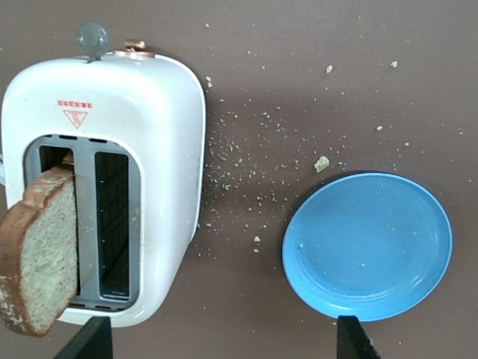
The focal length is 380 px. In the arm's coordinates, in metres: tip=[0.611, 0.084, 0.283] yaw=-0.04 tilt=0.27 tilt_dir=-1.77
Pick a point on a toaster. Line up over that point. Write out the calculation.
Toaster: at (109, 195)
Spot straight below the gripper: (251, 144)
Offset right in the image ≈ -0.110 m
Offset up in the image ≈ -0.002 m
Image right, in the arm's axes = (cos(yaw), sin(yaw)) = (cos(-0.04), sin(-0.04)) = (0.999, -0.040)
Image up, in the arm's axes = (-sin(yaw), cos(yaw)) = (0.040, 0.999)
Move = offset right * image right + offset up * image up = -0.110 * (0.999, -0.040) + (-0.002) * (0.040, 0.999) = (-0.110, 0.002) m
Target = tip + move = (0.611, 0.084) + (-0.110, 0.002) = (0.501, 0.086) m
Length of the move = sqrt((-0.110)^2 + 0.002^2) = 0.110 m
Lined up to begin with (within 0.02 m)? 0.110 >= 0.02, so no
